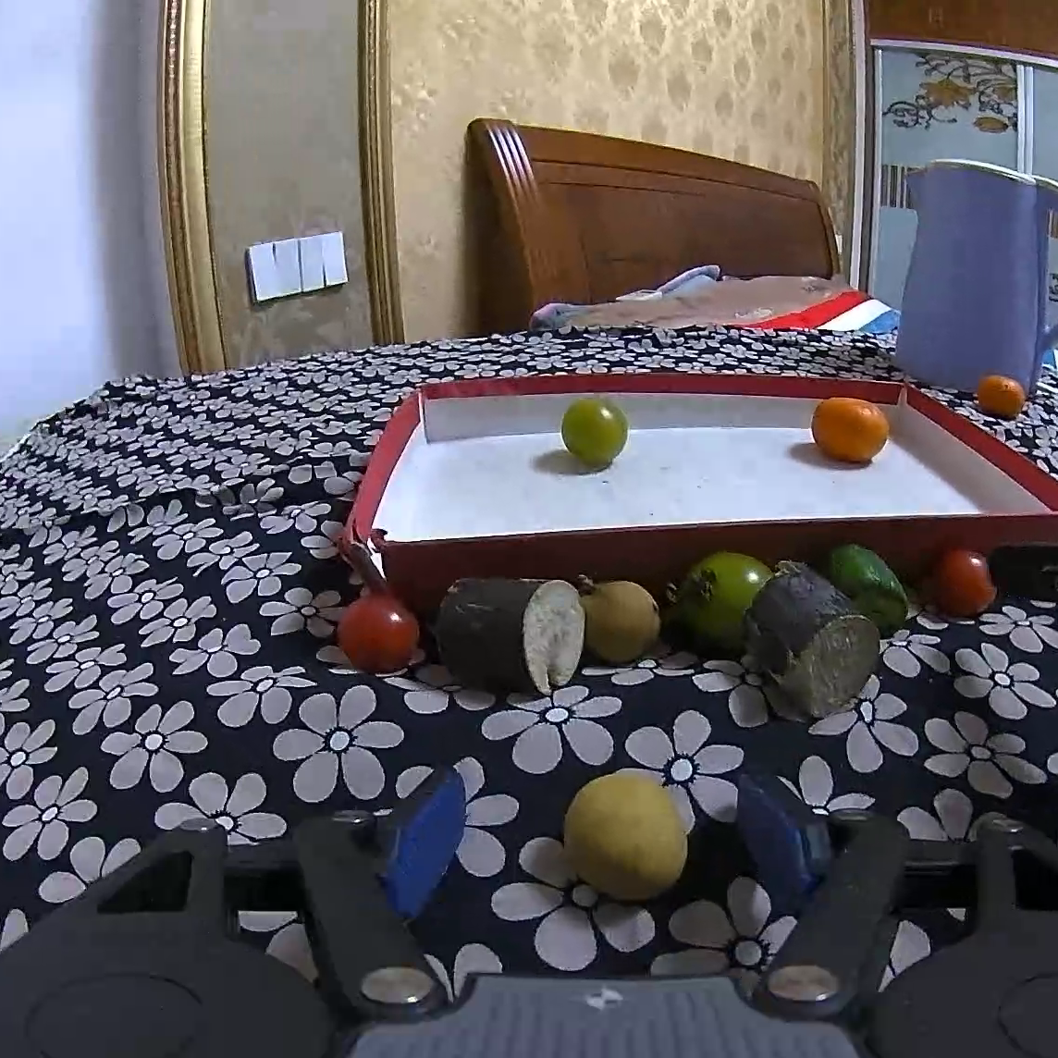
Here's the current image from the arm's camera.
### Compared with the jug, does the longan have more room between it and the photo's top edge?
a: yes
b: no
a

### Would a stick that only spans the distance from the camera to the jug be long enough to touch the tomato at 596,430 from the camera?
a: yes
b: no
a

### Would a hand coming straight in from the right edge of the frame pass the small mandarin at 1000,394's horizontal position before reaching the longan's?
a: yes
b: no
a

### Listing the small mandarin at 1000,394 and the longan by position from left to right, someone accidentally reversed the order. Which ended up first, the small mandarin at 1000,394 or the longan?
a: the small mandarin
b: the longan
a

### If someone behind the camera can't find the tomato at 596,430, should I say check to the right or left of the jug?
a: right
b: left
b

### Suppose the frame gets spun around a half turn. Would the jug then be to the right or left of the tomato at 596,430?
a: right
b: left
b

